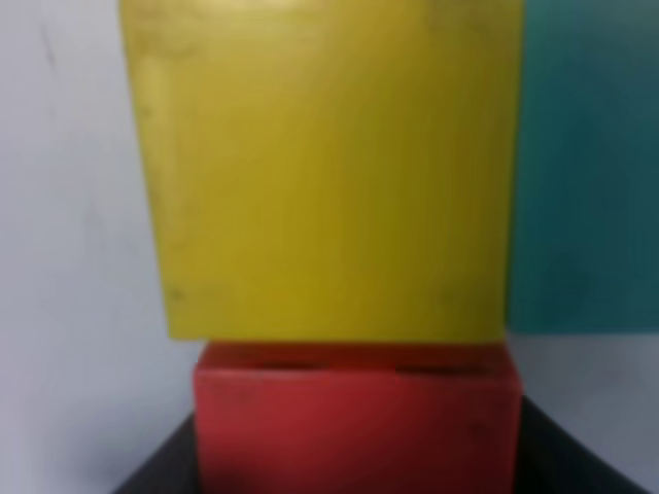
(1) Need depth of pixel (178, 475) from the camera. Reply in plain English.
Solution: Pixel (178, 475) is at a depth of 101mm.
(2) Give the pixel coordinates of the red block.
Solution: (355, 416)
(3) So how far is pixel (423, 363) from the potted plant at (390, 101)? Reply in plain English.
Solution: I can't spot any potted plant.
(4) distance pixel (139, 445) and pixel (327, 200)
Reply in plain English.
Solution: The distance separating pixel (139, 445) and pixel (327, 200) is roughly 53mm.
